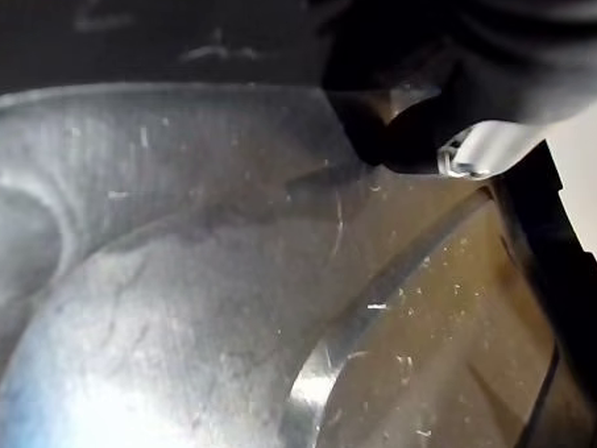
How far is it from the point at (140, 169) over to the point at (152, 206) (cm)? ~1.1cm.
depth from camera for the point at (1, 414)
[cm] ~7.9cm.
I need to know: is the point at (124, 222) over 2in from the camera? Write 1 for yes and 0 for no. 1
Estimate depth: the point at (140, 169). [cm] ~11.3cm.
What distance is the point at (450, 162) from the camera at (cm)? ~12.0cm.
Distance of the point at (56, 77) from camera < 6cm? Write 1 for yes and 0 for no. 0
